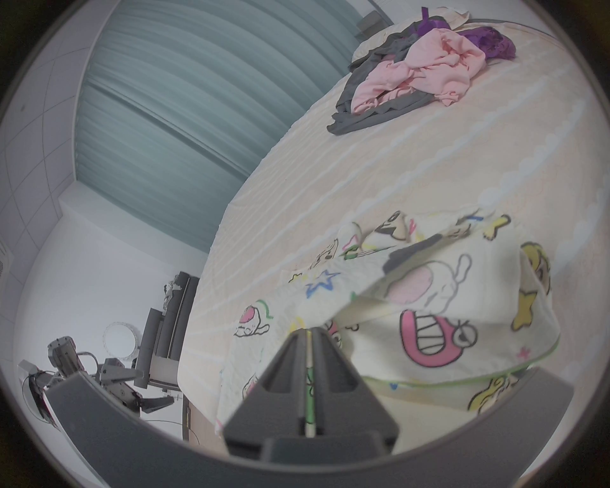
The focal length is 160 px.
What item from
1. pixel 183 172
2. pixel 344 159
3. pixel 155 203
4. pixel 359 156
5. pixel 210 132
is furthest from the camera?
pixel 155 203

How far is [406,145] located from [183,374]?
3.370 ft

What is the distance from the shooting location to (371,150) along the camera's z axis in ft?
0.77

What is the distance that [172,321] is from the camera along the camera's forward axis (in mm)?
1633

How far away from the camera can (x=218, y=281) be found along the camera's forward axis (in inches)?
22.41

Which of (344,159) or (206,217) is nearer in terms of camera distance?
(344,159)

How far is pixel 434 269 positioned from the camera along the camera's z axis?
81mm

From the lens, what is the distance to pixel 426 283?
8.1 centimetres

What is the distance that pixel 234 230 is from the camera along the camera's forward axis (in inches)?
27.51

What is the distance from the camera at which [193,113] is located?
1.02 m

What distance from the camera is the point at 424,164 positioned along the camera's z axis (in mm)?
152

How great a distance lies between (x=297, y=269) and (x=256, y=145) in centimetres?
150.7

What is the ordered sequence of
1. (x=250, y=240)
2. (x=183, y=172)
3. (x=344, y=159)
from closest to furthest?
(x=344, y=159), (x=250, y=240), (x=183, y=172)

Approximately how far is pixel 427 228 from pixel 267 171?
81.0 centimetres

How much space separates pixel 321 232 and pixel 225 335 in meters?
0.33

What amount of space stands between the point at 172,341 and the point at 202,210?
1.69 meters

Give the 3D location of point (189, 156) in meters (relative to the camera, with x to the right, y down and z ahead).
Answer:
(-1.134, -0.872, 1.297)

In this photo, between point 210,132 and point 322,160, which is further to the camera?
point 210,132

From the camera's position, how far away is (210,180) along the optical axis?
1530 millimetres

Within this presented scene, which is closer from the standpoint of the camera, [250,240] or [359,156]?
[359,156]

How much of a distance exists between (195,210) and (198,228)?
322 millimetres

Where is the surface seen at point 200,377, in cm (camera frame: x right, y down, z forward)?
(-30.4, 38.9, 35.0)

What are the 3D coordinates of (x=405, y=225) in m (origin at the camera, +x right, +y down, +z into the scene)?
(0.076, -0.015, 0.111)
